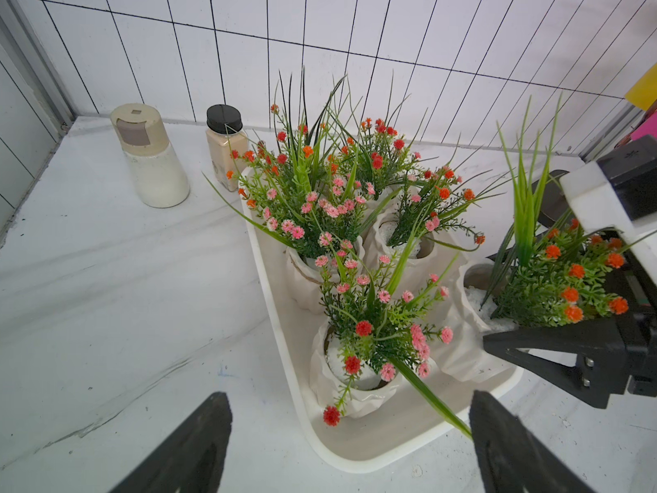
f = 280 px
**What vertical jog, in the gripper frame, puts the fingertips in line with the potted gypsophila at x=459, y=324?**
It's 7.1 cm down.

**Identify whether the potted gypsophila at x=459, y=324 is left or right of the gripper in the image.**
That's right.

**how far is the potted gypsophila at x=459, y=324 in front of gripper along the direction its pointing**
The potted gypsophila at x=459, y=324: 11.8 cm.

